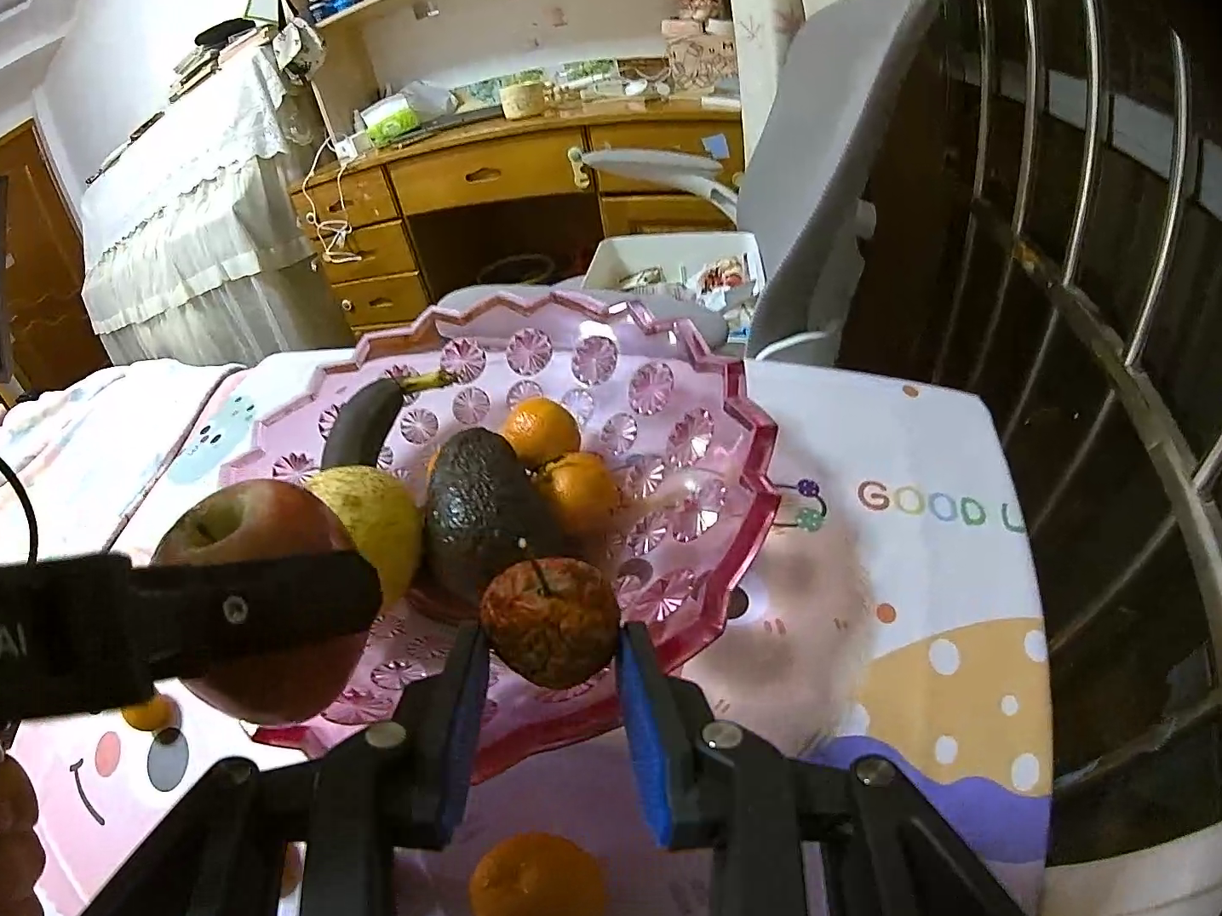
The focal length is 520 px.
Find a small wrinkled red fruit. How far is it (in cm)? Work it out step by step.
Position in the image: (549, 629)
Endpoints: (527, 558), (579, 685)
Size in the image = √((579 - 527)² + (685 - 558)²) = 137 px
Actual size ≈ 3.1 cm
Depth = focal length · actual size / size in the image = 520 · 3.1 / 137 = 11.8 cm
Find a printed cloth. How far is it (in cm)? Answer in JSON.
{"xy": [932, 596], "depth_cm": 19.4}
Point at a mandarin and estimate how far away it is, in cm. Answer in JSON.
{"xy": [539, 891], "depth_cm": 12.7}
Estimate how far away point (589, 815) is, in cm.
17.2
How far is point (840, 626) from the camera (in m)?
0.20
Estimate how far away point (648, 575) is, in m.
0.20
